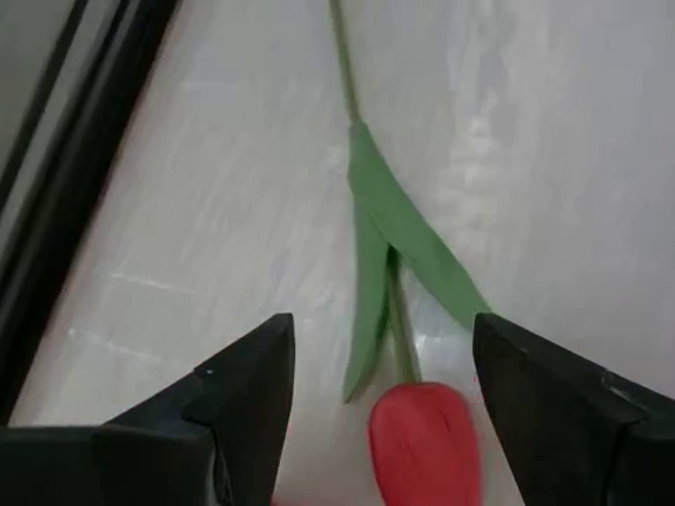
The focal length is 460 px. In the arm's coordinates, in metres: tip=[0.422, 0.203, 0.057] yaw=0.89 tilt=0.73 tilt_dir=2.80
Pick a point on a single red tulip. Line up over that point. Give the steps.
Single red tulip: pixel (422, 436)
Where the gripper would land: (416, 361)
Gap right in the picture ≈ 0.002 m
Gap up in the picture ≈ -0.024 m
Picture right, in the arm's axes = (cos(yaw), sin(yaw)) = (cos(0.89), sin(0.89)) = (0.629, 0.777)
Picture up, in the arm's axes = (-sin(yaw), cos(yaw)) = (-0.777, 0.629)
Move = gap right × picture right + gap up × picture up = 0.002 × (0.629, 0.777) + (-0.024) × (-0.777, 0.629) = (0.020, -0.014) m
New position = tip + move = (0.422, 0.203) + (0.020, -0.014) = (0.442, 0.189) m
Distance to move = √(0.020² + (-0.014)²) = 0.024 m
Lined up before the move (within 0.02 m)? 0.024 ≥ 0.02, so no
